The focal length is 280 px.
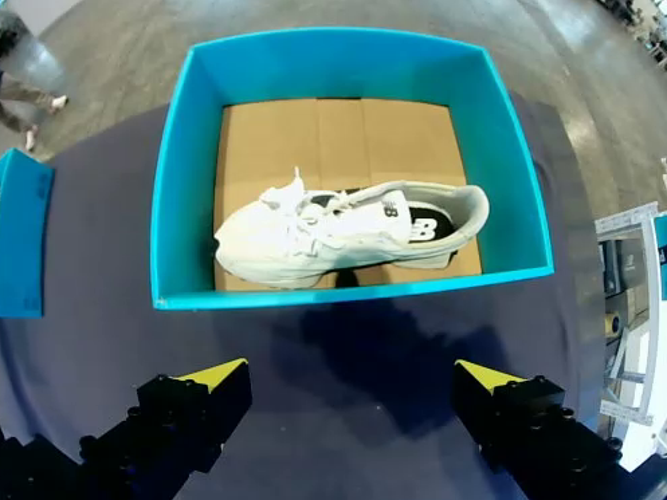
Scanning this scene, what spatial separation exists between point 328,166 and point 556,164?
0.437m

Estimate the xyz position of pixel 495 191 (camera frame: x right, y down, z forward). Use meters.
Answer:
(0.199, -0.075, 0.303)

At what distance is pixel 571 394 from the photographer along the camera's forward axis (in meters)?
0.327

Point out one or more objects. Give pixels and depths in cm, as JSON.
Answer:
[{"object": "white shoe", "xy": [348, 229], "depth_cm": 24.9}]

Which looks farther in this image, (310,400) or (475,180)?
(475,180)

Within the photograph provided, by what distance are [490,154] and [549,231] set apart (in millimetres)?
200

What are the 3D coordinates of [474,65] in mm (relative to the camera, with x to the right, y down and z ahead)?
(180, -250, 281)

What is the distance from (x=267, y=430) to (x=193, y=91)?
16.92 inches

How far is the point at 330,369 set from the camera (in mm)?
326

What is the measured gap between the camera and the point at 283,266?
27.3 centimetres

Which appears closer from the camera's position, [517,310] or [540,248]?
[540,248]

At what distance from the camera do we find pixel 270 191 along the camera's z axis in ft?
0.886

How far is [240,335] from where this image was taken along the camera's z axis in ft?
1.076

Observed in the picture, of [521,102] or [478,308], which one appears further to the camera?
[521,102]

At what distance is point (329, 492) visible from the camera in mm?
294

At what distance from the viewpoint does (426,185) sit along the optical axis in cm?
27.2

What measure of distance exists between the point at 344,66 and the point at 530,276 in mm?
331

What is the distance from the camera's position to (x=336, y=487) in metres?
0.297
